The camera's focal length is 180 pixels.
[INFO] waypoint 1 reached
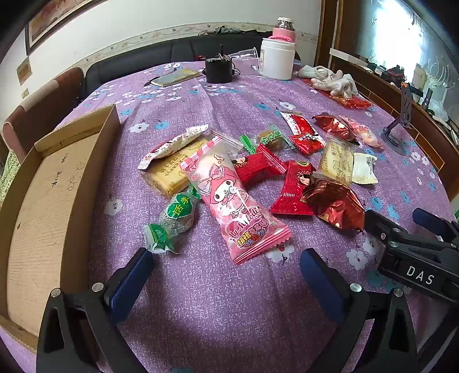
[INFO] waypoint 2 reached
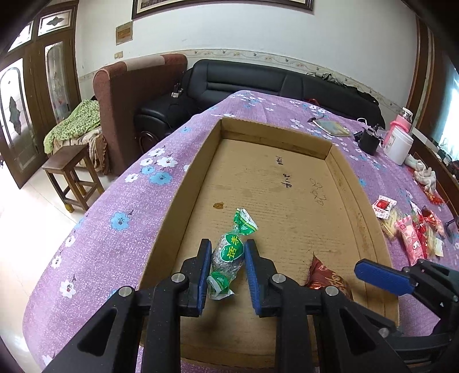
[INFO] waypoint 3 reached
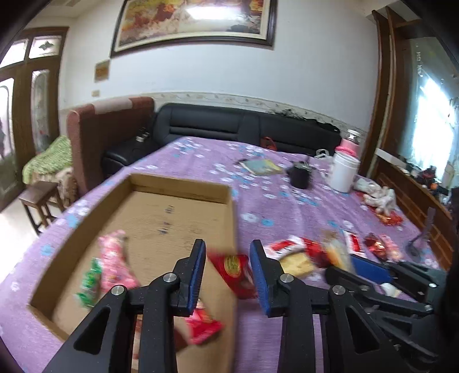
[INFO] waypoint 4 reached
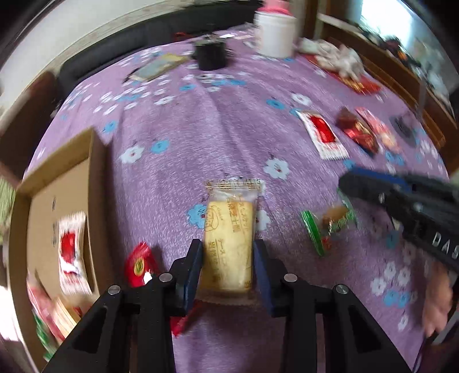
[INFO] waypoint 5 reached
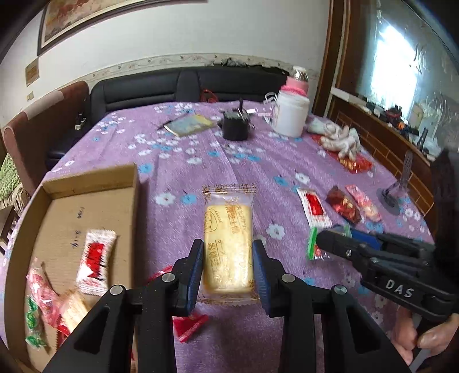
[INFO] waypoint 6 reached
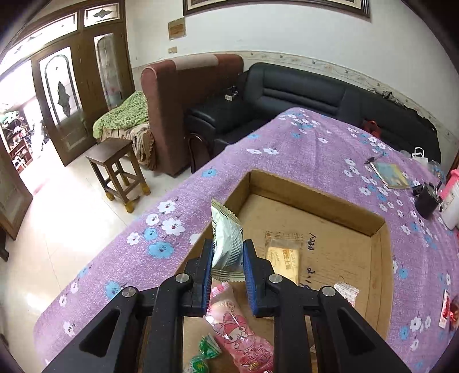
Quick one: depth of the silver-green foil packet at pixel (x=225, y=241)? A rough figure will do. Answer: That's 11 cm.
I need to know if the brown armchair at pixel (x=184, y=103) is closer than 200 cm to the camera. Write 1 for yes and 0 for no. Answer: 1
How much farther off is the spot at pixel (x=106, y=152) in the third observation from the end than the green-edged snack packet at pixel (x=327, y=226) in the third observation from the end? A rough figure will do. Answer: It's 4 cm farther away.
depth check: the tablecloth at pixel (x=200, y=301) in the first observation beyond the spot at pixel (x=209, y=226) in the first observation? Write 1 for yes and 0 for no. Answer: 0
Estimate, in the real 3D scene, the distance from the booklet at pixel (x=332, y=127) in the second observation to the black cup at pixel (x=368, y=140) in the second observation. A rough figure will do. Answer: Roughly 11 cm in a straight line.
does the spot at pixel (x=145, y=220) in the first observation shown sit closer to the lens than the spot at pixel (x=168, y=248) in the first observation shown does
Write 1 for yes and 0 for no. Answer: 0
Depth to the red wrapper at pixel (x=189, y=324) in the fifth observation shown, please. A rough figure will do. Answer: Its depth is about 12 cm.
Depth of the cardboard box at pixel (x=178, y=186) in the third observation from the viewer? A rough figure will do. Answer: Maybe 32 cm.
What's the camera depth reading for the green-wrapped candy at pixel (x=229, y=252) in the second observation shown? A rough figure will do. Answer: Approximately 11 cm.
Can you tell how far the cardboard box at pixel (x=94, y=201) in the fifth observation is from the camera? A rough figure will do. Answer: The cardboard box at pixel (x=94, y=201) in the fifth observation sits about 21 cm away.
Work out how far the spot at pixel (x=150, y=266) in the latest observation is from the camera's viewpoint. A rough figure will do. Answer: The camera is 17 cm from the spot at pixel (x=150, y=266) in the latest observation.
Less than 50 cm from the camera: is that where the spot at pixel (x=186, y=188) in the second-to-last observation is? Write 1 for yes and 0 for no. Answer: 1
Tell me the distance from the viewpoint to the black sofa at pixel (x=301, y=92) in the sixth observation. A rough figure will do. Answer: I'd say 106 cm.
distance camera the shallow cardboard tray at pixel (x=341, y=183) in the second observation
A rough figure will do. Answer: Close to 22 cm.
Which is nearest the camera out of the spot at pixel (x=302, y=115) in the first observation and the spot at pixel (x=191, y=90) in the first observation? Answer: Pretty sure it's the spot at pixel (x=302, y=115) in the first observation.
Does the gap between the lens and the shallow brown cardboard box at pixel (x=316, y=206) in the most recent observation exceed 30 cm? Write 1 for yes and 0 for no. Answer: 0
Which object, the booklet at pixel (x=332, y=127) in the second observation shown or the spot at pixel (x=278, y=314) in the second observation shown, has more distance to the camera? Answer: The booklet at pixel (x=332, y=127) in the second observation shown is farther.
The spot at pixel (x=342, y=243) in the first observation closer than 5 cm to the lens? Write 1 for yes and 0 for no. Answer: 0
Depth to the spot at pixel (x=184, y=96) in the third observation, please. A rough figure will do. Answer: About 154 cm.
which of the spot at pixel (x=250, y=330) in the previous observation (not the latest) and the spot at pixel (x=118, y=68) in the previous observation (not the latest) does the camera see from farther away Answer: The spot at pixel (x=118, y=68) in the previous observation (not the latest), by depth.
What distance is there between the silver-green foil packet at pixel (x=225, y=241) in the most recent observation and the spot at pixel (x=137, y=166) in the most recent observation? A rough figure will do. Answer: Roughly 125 cm in a straight line.
